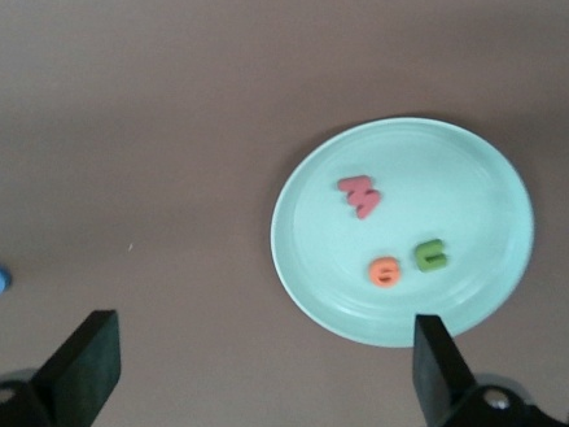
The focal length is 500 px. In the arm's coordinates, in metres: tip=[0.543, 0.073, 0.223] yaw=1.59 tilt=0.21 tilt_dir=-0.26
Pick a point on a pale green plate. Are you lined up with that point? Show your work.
Pale green plate: at (469, 181)
Going straight down, the gripper lands at: (303, 127)
Offset right in the image ≈ 0.127 m
Offset up in the image ≈ -0.040 m
Image right, in the arm's axes = (cos(yaw), sin(yaw)) = (cos(1.59), sin(1.59)) = (-0.019, 1.000)
Image up, in the arm's axes = (-sin(yaw), cos(yaw)) = (-1.000, -0.019)
Move = offset right * image right + offset up * image up = 0.127 * (-0.019, 1.000) + (-0.040) * (-1.000, -0.019) = (0.038, 0.128) m
Goal = tip + move = (0.543, 0.073) + (0.038, 0.128) = (0.581, 0.201) m
Distance to move = sqrt(0.038^2 + 0.128^2) = 0.134 m
Lined up (within 0.02 m)? 0.134 >= 0.02, so no
